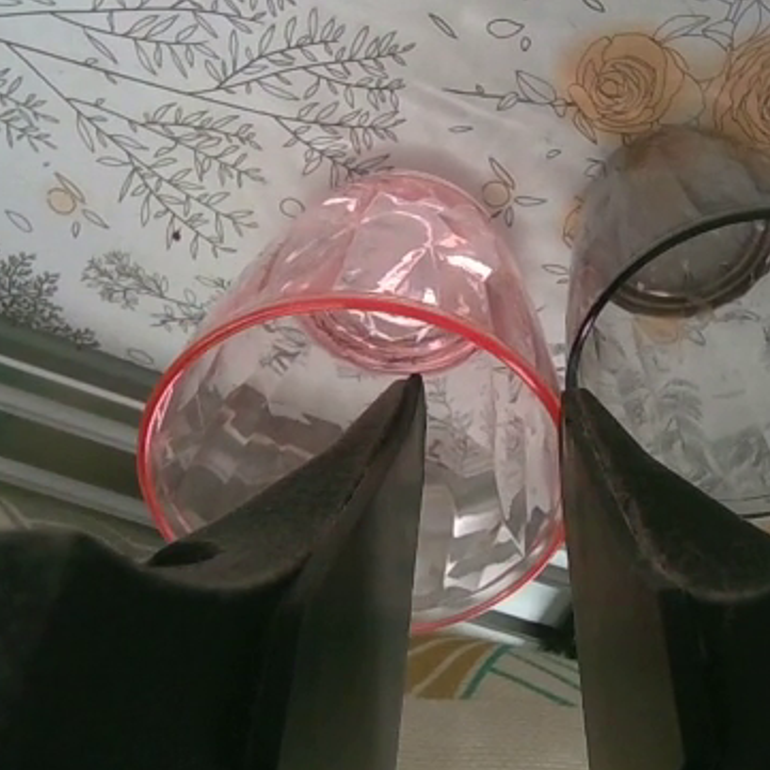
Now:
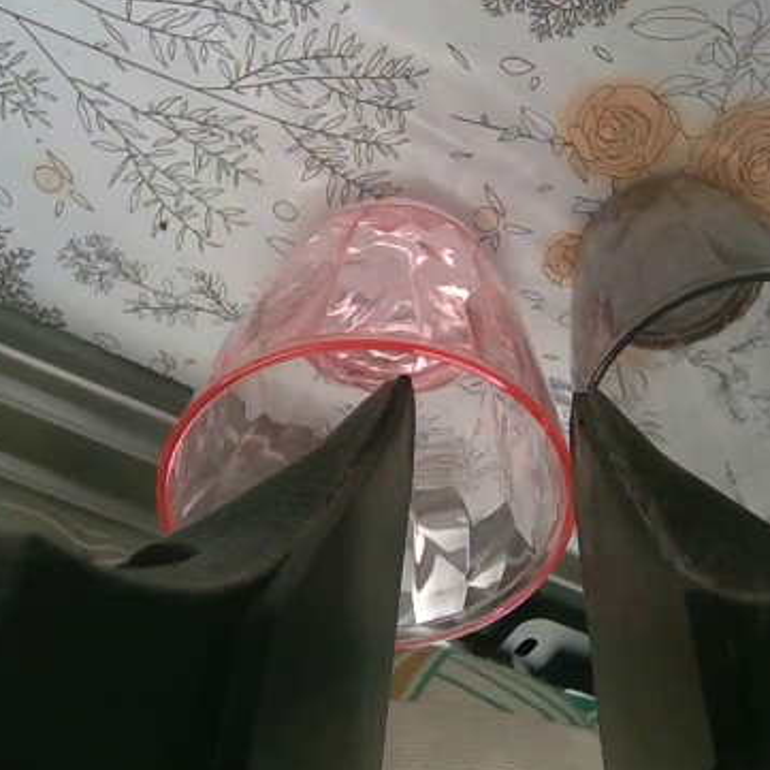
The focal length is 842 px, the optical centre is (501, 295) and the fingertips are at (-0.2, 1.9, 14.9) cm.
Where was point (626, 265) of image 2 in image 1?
[609, 225]
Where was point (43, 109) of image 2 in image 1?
[46, 132]
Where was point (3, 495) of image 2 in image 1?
[49, 515]
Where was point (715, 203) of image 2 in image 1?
[701, 150]
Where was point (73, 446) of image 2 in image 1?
[116, 462]
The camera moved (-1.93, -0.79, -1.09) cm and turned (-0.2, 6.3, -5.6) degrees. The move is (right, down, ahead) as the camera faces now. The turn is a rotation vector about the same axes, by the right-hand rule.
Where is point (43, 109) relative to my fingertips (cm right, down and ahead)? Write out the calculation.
Same point in image 1: (46, 132)
Lens distortion: small
With the camera's turn undone = (46, 132) rotated by (0.2, -6.3, 5.6) degrees = (-62, 66)
Disparity in x = -62 - 43 = -105 px
Pixels from centre = -62 - 501 = -563 px
Depth = (focal length * move right - pixels from centre * move ahead) / disparity = (842 * (-1.93) - (-563) * (-1.09)) / (-105) = (-1625.06 - 613.67) / (-105) = -2238.73 / (-105) = 21.3 cm
Right of the camera = (x - centre x) * depth / focal length = (43 - 501) * 21.3 / 842 = -11.6 cm
Down from the camera = (y - centre y) * depth / focal length = (109 - 295) * 21.3 / 842 = -4.7 cm
Offset = (right, down, depth) - fingertips = (-11.6, -4.7, 21.3) - (-0.2, 1.9, 14.9) = (-11.4, -6.6, 6.4) cm
Between the fingers? no
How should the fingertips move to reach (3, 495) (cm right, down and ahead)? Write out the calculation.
Same point in image 1: (49, 515)
Lens distortion: small
With the camera's turn undone = (49, 515) rotated by (0.2, -6.3, 5.6) degrees = (-99, 474)
Disparity in x = -99 - 3 = -102 px
Pixels from centre = -99 - 501 = -600 px
Depth = (focal length * move right - pixels from centre * move ahead) / disparity = (842 * (-1.93) - (-600) * (-1.09)) / (-102) = (-1625.06 - 654) / (-102) = -2279.06 / (-102) = 22.3 cm
Right of the camera ~ -13.3 cm
Down from the camera ~ 5.4 cm
Offset = (right, down, depth) - fingertips = (-13.3, 5.4, 22.3) - (-0.2, 1.9, 14.9) = (-13.1, 3.5, 7.4) cm
Between the fingers? no
